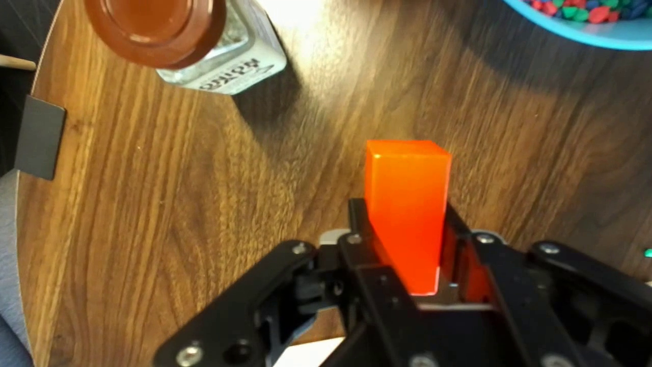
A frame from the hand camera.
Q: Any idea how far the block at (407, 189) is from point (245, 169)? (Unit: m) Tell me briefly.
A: Close to 0.123 m.
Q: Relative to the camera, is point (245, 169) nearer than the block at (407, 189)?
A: no
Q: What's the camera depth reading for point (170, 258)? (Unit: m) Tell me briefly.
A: Close to 0.252 m.
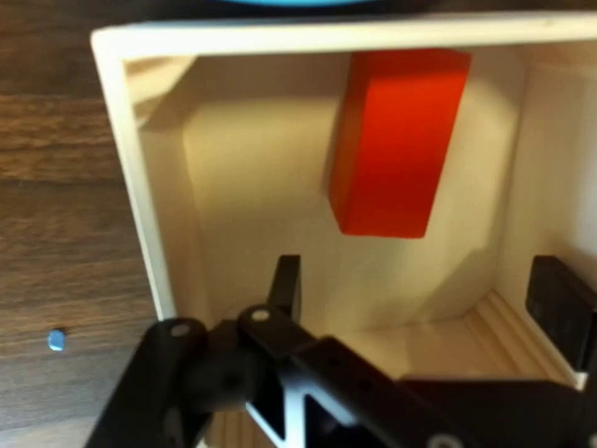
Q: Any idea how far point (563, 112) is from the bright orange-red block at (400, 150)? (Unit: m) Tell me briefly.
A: Close to 0.058 m.
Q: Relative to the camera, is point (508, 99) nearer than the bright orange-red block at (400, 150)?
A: no
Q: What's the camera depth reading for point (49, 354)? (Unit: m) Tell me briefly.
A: Close to 0.192 m.
